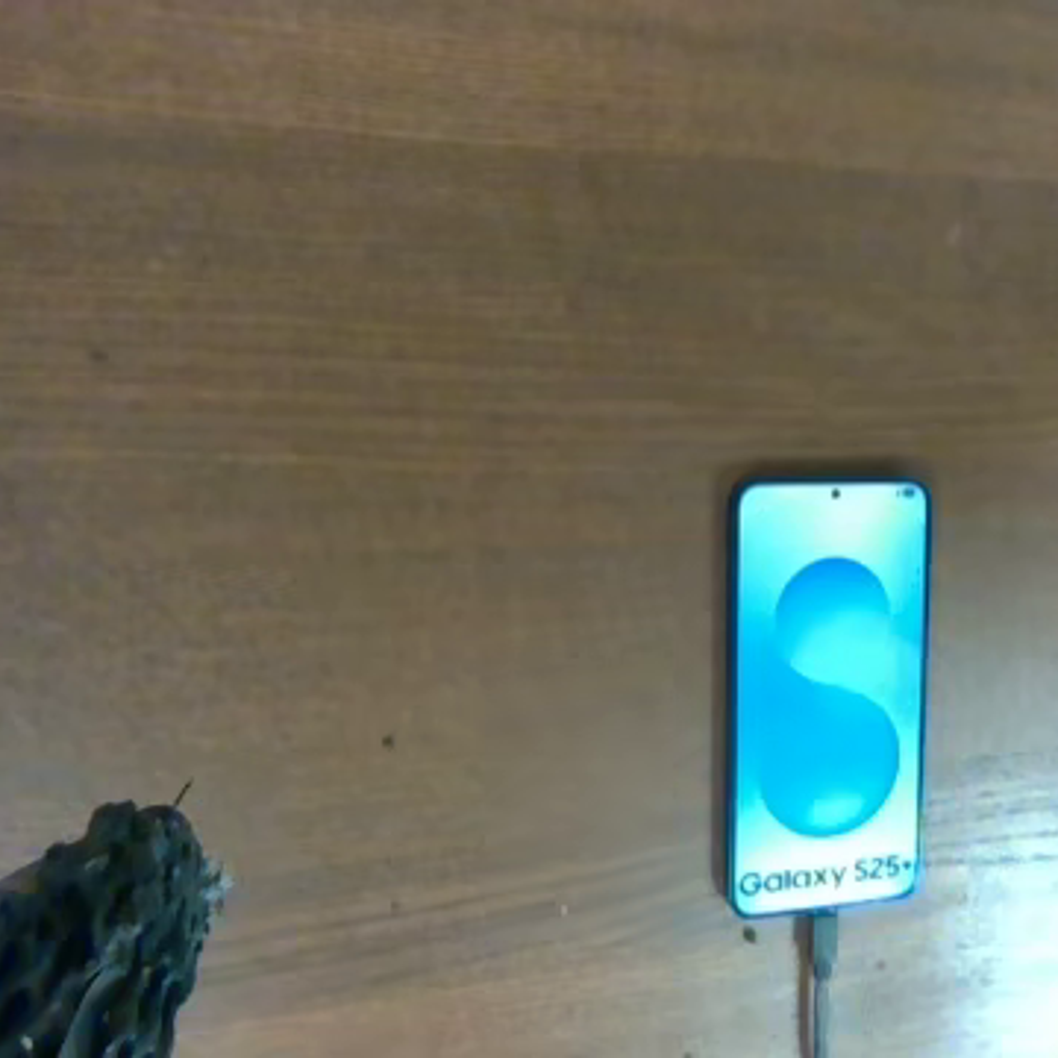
i need the depth for the phone at (827, 533)
Answer: 336mm.
how long is the thing, the phone at (827, 533)
Answer: 156mm.
